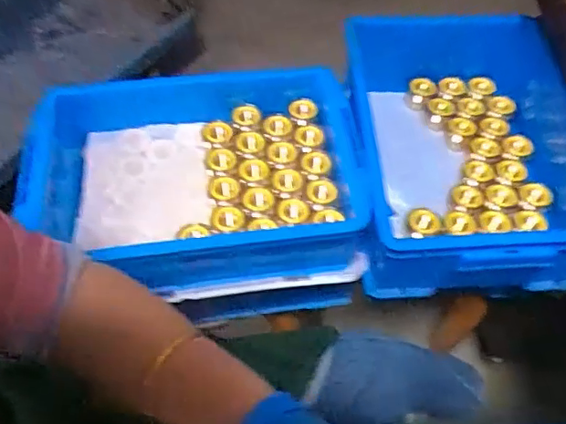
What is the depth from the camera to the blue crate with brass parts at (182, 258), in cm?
61.7
